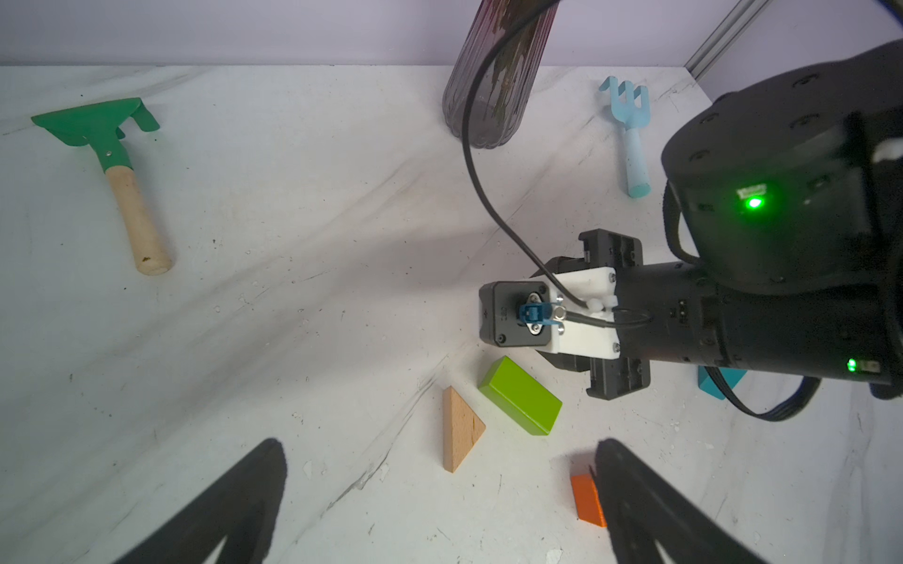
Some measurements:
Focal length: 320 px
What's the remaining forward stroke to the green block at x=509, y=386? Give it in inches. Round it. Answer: 5
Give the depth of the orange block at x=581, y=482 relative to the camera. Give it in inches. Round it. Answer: 10
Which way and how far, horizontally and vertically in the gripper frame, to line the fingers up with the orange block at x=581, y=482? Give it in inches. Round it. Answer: 5 right, then 7 down
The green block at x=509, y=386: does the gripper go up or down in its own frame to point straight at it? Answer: down
